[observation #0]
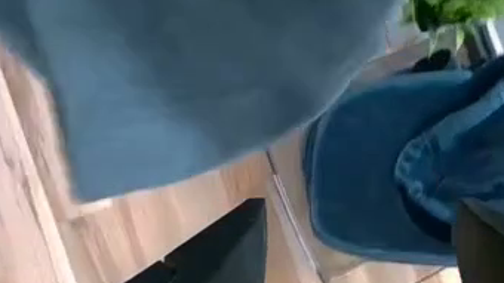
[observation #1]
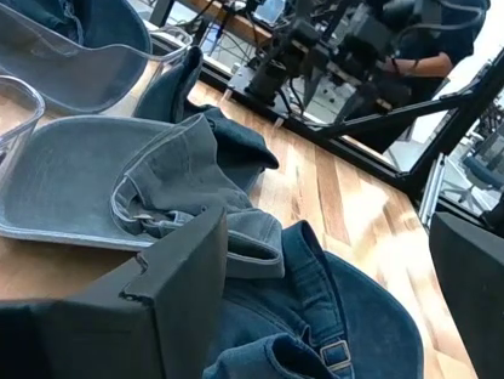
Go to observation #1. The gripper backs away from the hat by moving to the right.
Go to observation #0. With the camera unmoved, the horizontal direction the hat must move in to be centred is left.
